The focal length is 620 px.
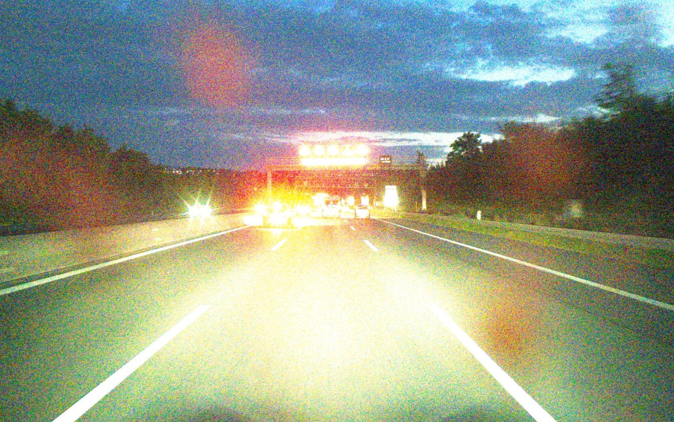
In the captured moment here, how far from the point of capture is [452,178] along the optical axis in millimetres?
65727

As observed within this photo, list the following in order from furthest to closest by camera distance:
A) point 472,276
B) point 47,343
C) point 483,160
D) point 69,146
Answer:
point 69,146 → point 483,160 → point 472,276 → point 47,343

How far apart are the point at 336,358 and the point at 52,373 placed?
102 inches

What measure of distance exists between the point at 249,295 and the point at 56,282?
4.05 m

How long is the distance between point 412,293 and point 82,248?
9071mm

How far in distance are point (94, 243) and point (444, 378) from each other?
13135mm

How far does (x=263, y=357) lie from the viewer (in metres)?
6.20

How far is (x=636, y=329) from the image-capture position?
794cm

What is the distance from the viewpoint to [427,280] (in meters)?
12.8

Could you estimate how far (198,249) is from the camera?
66.8ft

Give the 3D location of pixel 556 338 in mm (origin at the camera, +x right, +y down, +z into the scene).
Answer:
(2579, 1426, 7334)

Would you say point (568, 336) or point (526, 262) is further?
point (526, 262)

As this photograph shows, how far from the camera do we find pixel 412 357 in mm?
6267

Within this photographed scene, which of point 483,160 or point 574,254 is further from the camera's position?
point 483,160

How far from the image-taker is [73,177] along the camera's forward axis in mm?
73103

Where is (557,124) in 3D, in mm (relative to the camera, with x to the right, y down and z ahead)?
(14238, -5326, 40170)

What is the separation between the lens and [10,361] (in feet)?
19.7

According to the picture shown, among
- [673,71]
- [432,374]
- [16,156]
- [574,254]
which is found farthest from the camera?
[16,156]

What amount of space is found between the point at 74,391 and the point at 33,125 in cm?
6303

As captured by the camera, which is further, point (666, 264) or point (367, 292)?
point (666, 264)

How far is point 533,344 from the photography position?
6.95 m

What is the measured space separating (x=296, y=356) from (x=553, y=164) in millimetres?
35190

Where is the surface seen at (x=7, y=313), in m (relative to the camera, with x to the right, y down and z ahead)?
(-4.39, 1.30, 8.38)
